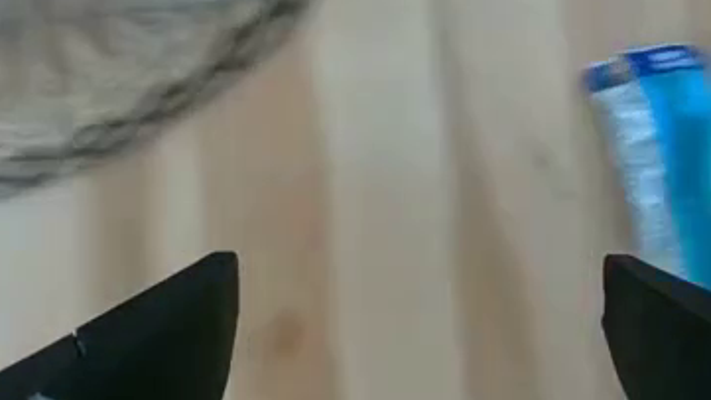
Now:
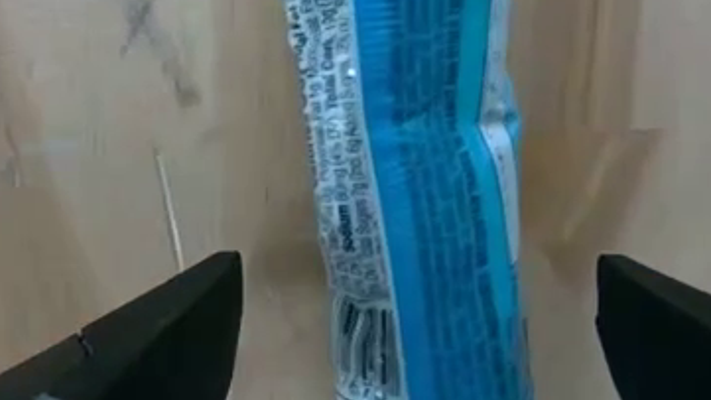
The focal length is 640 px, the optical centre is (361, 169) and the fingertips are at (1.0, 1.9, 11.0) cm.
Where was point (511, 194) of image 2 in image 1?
out of view
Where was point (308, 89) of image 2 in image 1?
[632, 186]
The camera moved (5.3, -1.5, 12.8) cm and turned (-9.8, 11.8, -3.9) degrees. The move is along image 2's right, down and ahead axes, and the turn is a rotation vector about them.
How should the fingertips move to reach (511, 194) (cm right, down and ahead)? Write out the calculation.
In image 1: out of view, so can't triangulate
Depth by eye ~ 9.9 cm
Right of the camera = (x - centre x) * depth / focal length = (511 - 361) * 9.9 / 640 = 2.3 cm
Down from the camera = (y - centre y) * depth / focal length = (194 - 169) * 9.9 / 640 = 0.4 cm
Offset = (right, down, depth) - fingertips = (2.3, 0.4, 9.9) - (1.0, 1.9, 11.0) = (1.3, -1.5, -1.1) cm
Between the fingers? maybe
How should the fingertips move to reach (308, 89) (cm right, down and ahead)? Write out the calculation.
In image 1: (632, 186)
Lens distortion: small
Corrected for the turn = (632, 186) rotated by (9.8, -11.8, 3.9) degrees = (490, 91)
Disparity in x = 490 - 308 = 182 px
Pixels from centre = 490 - 361 = 129 px
Depth = (focal length * move right - pixels from centre * move ahead) / disparity = (640 * 5.3 - 129 * 12.8) / 182 = (3392 - 1651.2) / 182 = 1740.8 / 182 = 9.6 cm
Right of the camera = (x - centre x) * depth / focal length = (308 - 361) * 9.6 / 640 = -0.8 cm
Down from the camera = (y - centre y) * depth / focal length = (89 - 169) * 9.6 / 640 = -1.2 cm
Offset = (right, down, depth) - fingertips = (-0.8, -1.2, 9.6) - (1.0, 1.9, 11.0) = (-1.8, -3.1, -1.4) cm
Between the fingers? no
